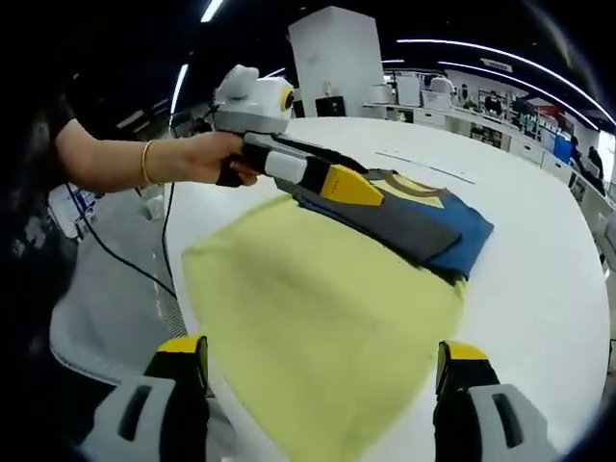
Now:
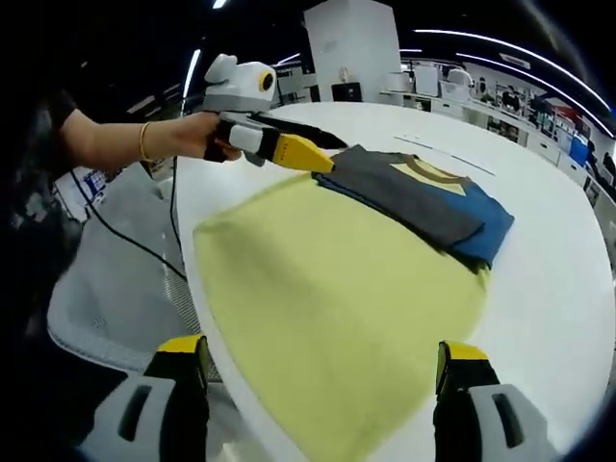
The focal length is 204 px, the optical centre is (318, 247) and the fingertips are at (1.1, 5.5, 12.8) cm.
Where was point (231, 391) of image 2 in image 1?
[224, 406]
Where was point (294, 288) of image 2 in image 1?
[278, 305]
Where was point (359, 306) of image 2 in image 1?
[339, 321]
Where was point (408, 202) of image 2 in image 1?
[385, 219]
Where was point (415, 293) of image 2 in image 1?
[392, 307]
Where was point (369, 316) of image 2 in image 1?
[349, 330]
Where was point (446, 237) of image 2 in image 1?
[422, 251]
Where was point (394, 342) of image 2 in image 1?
[375, 352]
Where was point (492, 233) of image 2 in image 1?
[470, 243]
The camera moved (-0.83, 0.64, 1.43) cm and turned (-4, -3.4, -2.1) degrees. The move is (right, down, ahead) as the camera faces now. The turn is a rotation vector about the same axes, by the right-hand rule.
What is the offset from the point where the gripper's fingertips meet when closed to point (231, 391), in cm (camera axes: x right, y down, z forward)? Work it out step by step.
Same point in image 1: (224, 406)
Lens distortion: too large to triangulate
Depth by eye ≈ 13.5 cm
Right of the camera ≈ -7.7 cm
Down from the camera ≈ 12.8 cm
Offset = (right, down, depth) − fingertips = (-7.7, 12.8, 13.5) − (1.1, 5.5, 12.8) = (-8.8, 7.3, 0.7) cm
Would closing now pinch that exact spot? no
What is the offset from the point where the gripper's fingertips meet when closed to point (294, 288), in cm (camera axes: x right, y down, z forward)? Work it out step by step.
Same point in image 1: (278, 305)
Lens distortion: small
Without the rotation = (278, 305) rotated by (4, 3.4, 2.1) degrees = (289, 288)
Disparity in x = 289 − 294 = -5 px, too small to triangulate
Depth by eye ≈ 20.3 cm
Right of the camera ≈ -2.5 cm
Down from the camera ≈ 4.2 cm
Offset = (right, down, depth) − fingertips = (-2.5, 4.2, 20.3) − (1.1, 5.5, 12.8) = (-3.6, -1.3, 7.5) cm
Would closing now pinch that exact spot? no
